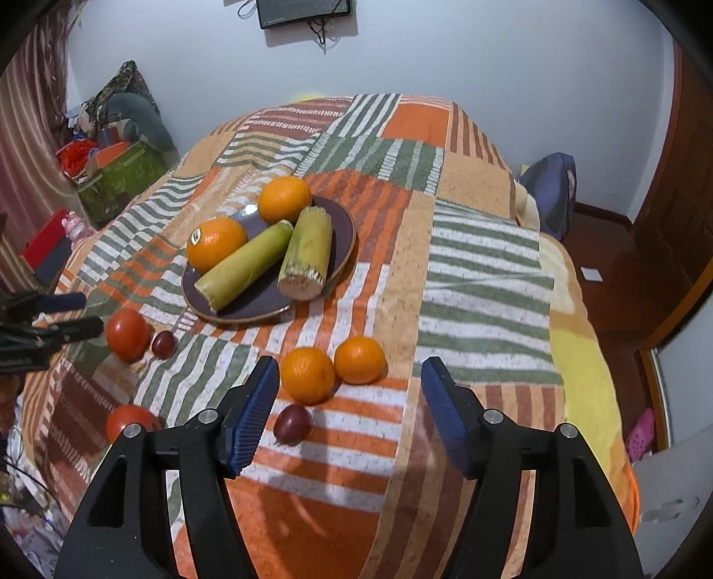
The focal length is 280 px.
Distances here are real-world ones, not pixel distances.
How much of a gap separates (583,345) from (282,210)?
1.125 feet

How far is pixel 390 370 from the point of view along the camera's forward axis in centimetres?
19.0

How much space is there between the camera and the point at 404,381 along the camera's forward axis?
18.3cm

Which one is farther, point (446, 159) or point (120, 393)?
point (446, 159)

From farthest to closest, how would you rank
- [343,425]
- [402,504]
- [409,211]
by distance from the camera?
[409,211], [343,425], [402,504]

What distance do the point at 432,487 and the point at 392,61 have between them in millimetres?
1348

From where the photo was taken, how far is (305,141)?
1.409 ft

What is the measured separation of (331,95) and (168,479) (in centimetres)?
137.9

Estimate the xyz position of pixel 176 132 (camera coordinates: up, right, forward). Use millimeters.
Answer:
(943, -996, 1158)

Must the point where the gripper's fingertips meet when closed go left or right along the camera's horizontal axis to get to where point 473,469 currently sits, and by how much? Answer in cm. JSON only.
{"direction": "right", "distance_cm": 3.3}

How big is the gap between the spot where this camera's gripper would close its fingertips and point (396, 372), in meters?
0.071

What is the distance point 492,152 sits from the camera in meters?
0.422

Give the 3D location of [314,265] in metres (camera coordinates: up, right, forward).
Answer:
(0.022, -0.024, 0.197)

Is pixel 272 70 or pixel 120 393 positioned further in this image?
pixel 272 70

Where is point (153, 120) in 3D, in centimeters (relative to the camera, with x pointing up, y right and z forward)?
(96.8, -107.6, 99.7)

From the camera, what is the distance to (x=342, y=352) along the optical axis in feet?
0.583

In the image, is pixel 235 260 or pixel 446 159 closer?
pixel 235 260

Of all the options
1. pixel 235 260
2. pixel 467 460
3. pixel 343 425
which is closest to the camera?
pixel 467 460

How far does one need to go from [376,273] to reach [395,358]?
0.268 ft

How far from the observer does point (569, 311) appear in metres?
0.218

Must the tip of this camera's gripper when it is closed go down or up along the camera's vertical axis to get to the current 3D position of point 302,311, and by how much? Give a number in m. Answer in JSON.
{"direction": "up", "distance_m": 0.023}

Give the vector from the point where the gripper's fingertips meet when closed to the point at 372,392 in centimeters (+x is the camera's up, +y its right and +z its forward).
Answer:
(-2.9, 1.5, 5.0)

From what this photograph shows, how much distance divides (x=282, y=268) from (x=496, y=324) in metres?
0.173

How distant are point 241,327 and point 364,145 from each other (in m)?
0.350

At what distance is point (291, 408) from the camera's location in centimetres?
16.0

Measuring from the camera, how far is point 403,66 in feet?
2.860

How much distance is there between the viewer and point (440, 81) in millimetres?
894
